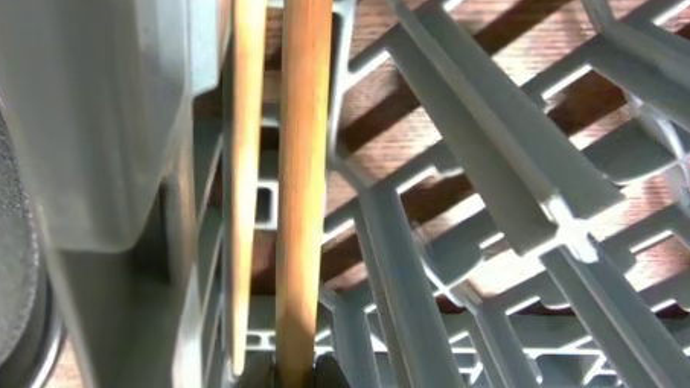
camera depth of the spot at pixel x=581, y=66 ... 13.4 centimeters
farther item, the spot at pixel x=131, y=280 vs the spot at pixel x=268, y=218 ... The spot at pixel x=268, y=218
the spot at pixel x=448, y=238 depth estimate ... 17.3 centimeters
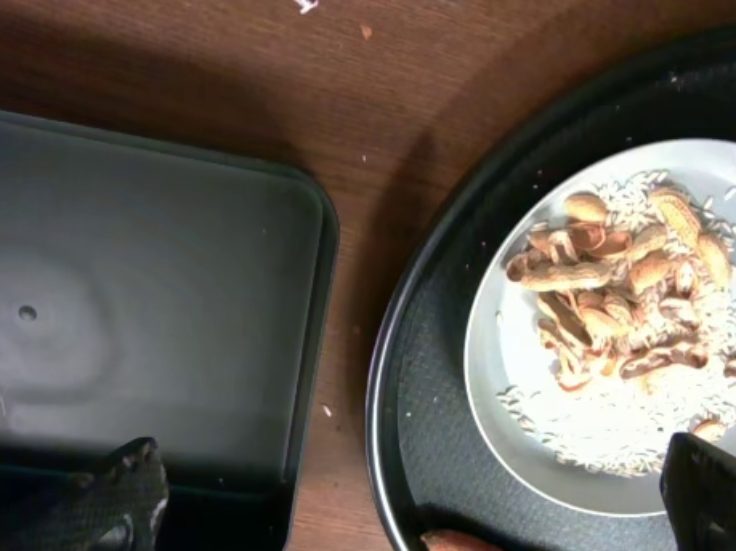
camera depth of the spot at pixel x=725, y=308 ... 23.7 centimeters
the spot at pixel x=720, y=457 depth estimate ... 7.5 centimeters
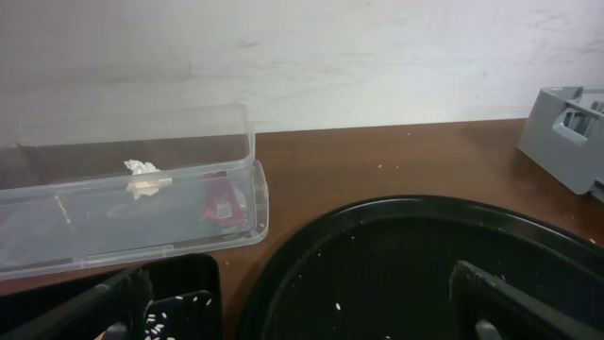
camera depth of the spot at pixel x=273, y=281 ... 28.4 centimeters
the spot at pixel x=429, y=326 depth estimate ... 25.4 centimeters
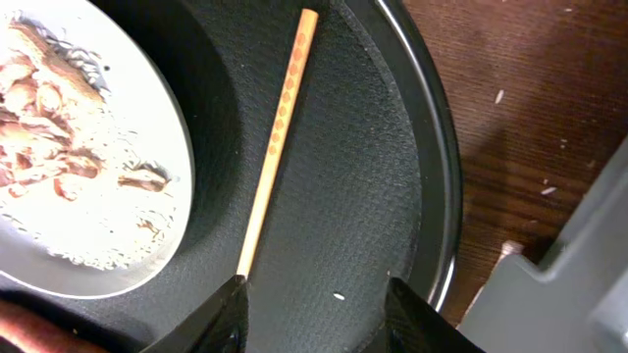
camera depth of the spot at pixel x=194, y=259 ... 20.9 centimeters
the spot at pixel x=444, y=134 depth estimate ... 14.8 centimeters
